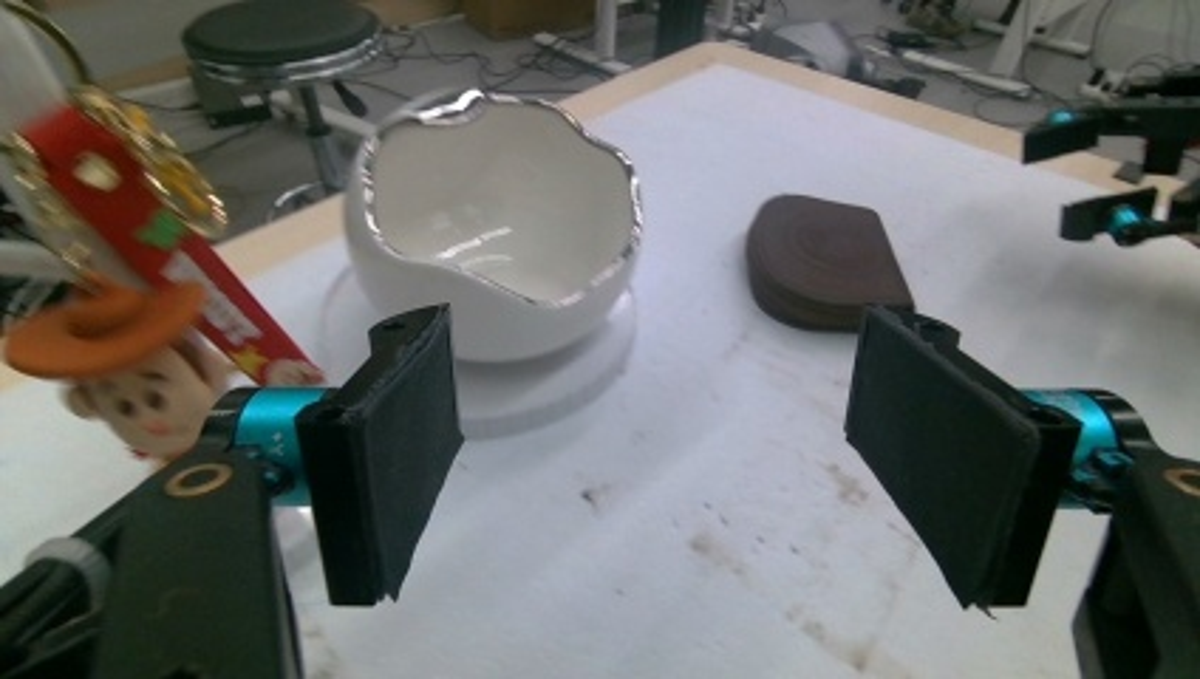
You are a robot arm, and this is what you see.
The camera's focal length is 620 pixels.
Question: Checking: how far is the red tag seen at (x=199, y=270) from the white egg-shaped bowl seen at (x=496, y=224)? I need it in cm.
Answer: Best guess: 17.3 cm.

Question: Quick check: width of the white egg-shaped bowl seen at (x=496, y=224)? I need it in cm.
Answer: 12.0 cm or so.

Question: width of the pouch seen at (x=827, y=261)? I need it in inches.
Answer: My estimate is 3.3 in.

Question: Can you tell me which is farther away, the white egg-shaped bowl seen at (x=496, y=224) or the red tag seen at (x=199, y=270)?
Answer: The white egg-shaped bowl is further.

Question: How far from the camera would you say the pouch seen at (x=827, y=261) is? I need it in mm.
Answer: I'd estimate 350 mm.

